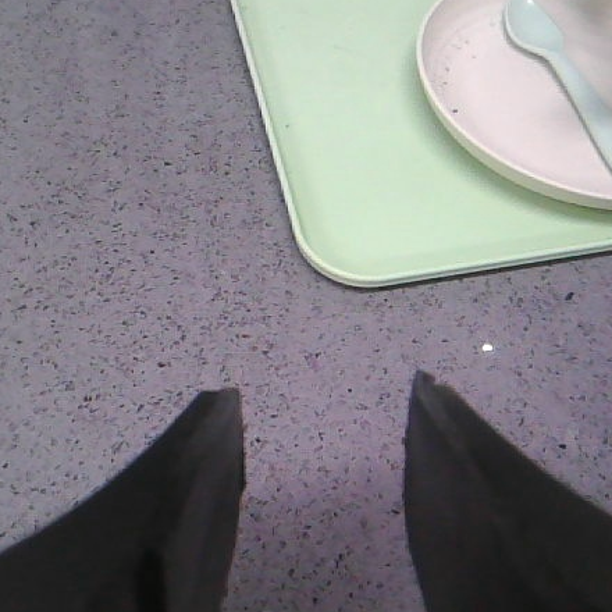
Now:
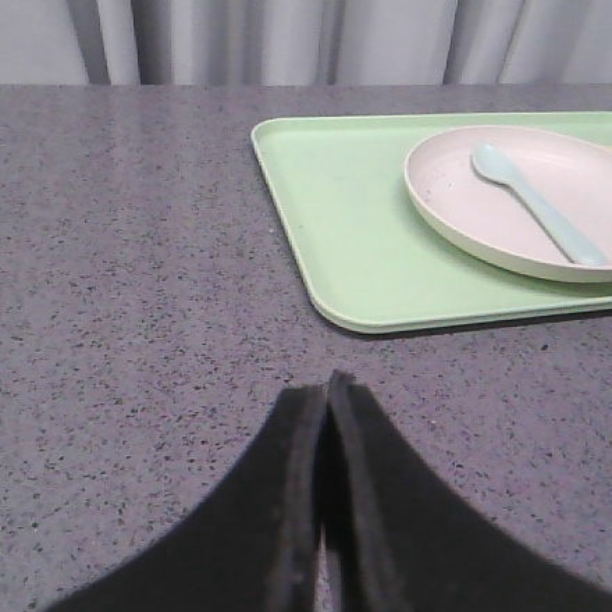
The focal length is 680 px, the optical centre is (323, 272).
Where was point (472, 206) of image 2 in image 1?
[498, 89]
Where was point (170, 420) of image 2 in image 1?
[129, 411]
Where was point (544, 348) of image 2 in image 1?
[569, 297]
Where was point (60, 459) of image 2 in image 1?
[4, 467]
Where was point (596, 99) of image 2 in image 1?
out of view
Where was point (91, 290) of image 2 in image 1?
[33, 225]
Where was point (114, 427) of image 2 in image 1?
[65, 422]
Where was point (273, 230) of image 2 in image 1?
[254, 130]
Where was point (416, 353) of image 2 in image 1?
[418, 309]
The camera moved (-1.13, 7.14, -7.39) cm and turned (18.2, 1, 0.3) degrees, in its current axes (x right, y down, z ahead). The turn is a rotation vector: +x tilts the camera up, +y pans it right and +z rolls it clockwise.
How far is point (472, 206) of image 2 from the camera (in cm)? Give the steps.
In image 1: (498, 89)
Lens distortion: small
With the camera's turn undone = (498, 89) rotated by (-18.2, -1, -0.3) degrees = (479, 309)
Parallax in y = 309 - 206 = 103 px
Pixels from centre = 309 - 272 = 37 px
Depth = (focal length × move down - pixels from centre × move ahead) / parallax = (680 × 7.14 - 37 × (-7.39)) / 103 = (4855.2 - (-273.43)) / 103 = 5128.63 / 103 = 49.8 cm
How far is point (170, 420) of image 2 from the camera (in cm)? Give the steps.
In image 1: (129, 411)
Lens distortion: small
With the camera's turn undone = (129, 411) rotated by (-18.2, -1, -0.3) degrees = (91, 664)
Parallax in y = 664 - 420 = 244 px
Pixels from centre = 664 - 272 = 392 px
Depth = (focal length × move down - pixels from centre × move ahead) / parallax = (680 × 7.14 - 392 × (-7.39)) / 244 = (4855.2 - (-2896.88)) / 244 = 7752.08 / 244 = 31.8 cm
